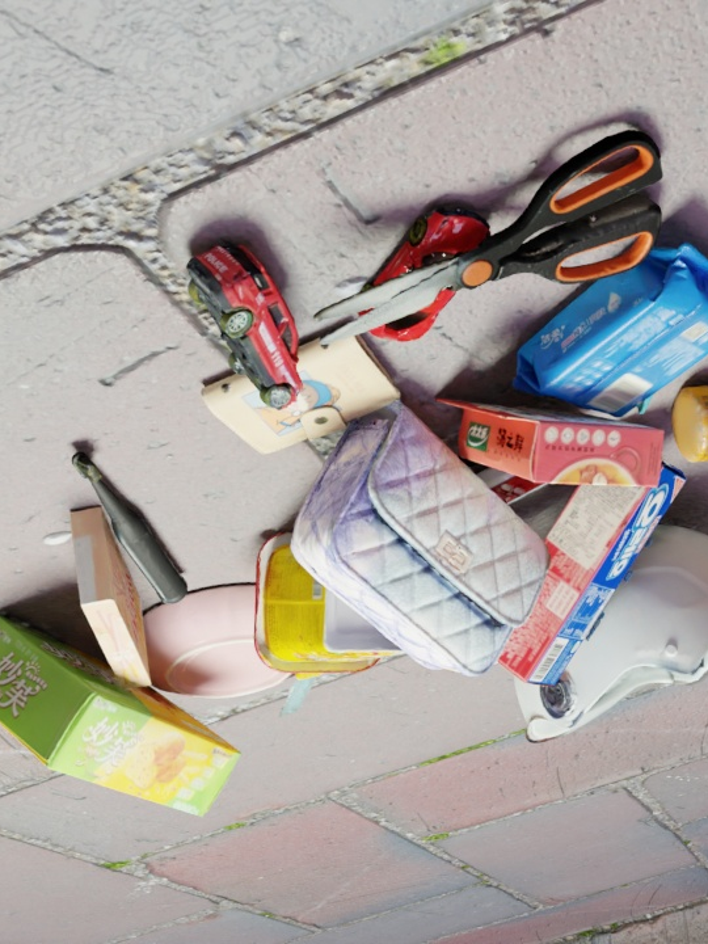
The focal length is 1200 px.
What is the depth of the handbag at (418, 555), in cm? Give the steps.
Edge pixels: (326, 461), (523, 621)
Physical span parallel to the image plane ≈ 18.7 cm
Span in pixels = √((523 − 326)² + (621 − 461)²) = 254 px
Distance from the camera = focal length × physical span ÷ span in pixels = 1200 × 18.7 ÷ 254 = 88.3 cm
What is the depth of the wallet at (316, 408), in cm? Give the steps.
Edge pixels: (225, 425), (380, 364)
Physical span parallel to the image plane ≈ 11.5 cm
Span in pixels = √((380 − 225)² + (425 − 364)²) = 167 px
Distance from the camera = focal length × physical span ÷ span in pixels = 1200 × 11.5 ÷ 167 = 82.6 cm
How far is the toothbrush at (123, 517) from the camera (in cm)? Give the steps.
Edge pixels: (75, 450), (182, 599)
Physical span parallel to the image plane ≈ 14.1 cm
Span in pixels = √((182 − 75)² + (599 − 450)²) = 183 px
Distance from the camera = focal length × physical span ÷ span in pixels = 1200 × 14.1 ÷ 183 = 92.5 cm
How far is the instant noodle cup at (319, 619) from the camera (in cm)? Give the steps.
Edge pixels: (264, 543), (377, 663)
Physical span parallel to the image plane ≈ 13.2 cm
Span in pixels = √((377 − 264)² + (663 − 543)²) = 165 px
Distance from the camera = focal length × physical span ÷ span in pixels = 1200 × 13.2 ÷ 165 = 96.0 cm
